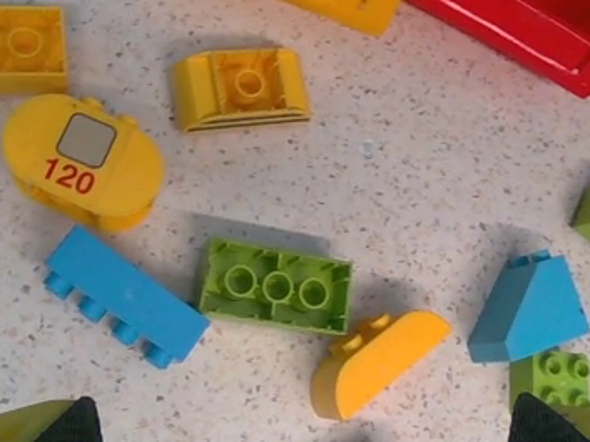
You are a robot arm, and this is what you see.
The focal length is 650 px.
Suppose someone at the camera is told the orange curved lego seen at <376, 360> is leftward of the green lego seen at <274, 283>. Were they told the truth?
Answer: no
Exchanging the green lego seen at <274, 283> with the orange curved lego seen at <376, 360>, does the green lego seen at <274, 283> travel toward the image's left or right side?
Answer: right
